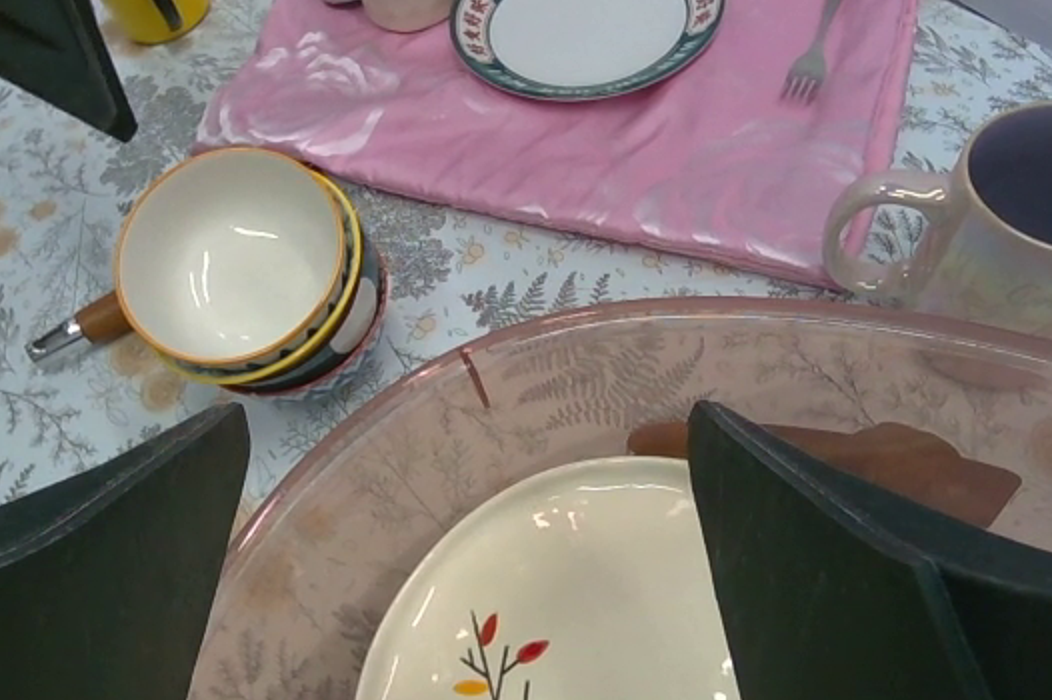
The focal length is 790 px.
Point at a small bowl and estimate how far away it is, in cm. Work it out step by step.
Position in the image: (235, 243)
Edge pixels: (117, 257), (345, 257)
Size in the image = 345 - 117 = 228 px
True size ≈ 11.2 cm
Depth = focal length * true size / size in the image = 790 * 11.2 / 228 = 38.8 cm
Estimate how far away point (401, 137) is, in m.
0.54
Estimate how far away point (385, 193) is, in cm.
54.0
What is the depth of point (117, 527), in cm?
9.5
